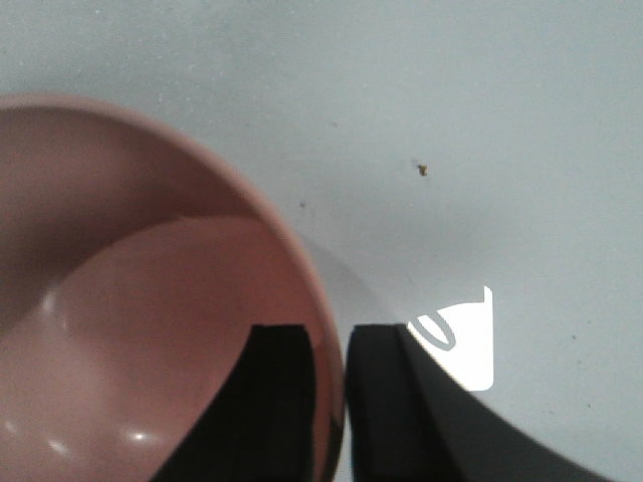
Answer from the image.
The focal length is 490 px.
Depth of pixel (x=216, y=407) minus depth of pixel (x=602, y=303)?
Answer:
About -0.091 m
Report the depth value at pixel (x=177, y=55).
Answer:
About 0.161 m
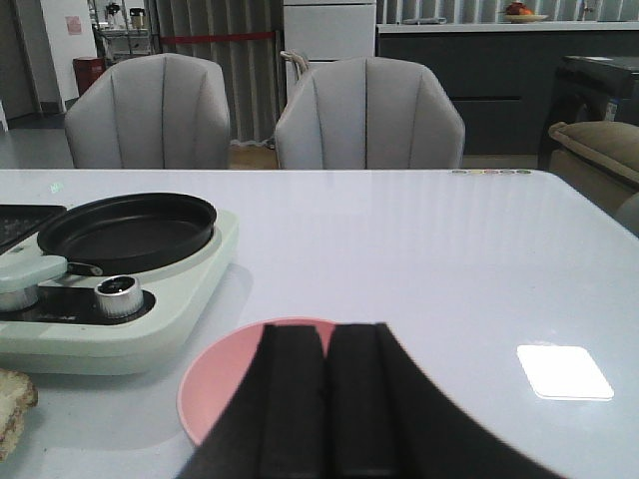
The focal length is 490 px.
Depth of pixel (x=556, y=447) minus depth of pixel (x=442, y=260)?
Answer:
About -0.249 m
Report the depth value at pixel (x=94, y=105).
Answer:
About 1.435 m
